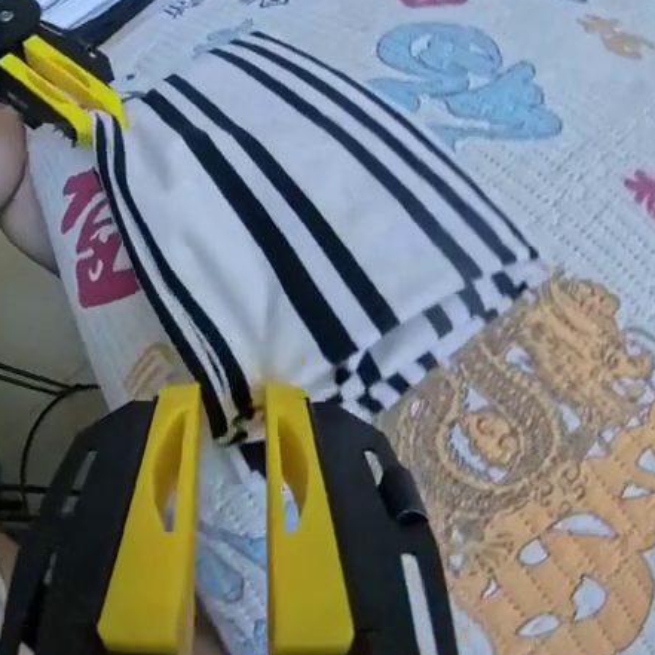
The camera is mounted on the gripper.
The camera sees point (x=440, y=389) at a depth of 22.0 centimeters.
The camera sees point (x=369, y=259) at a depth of 21.3 centimeters.
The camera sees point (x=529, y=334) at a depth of 22.2 centimeters.
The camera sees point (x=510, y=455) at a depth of 20.2 centimeters.
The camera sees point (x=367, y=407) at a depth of 20.4 centimeters.
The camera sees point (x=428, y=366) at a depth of 21.3 centimeters.
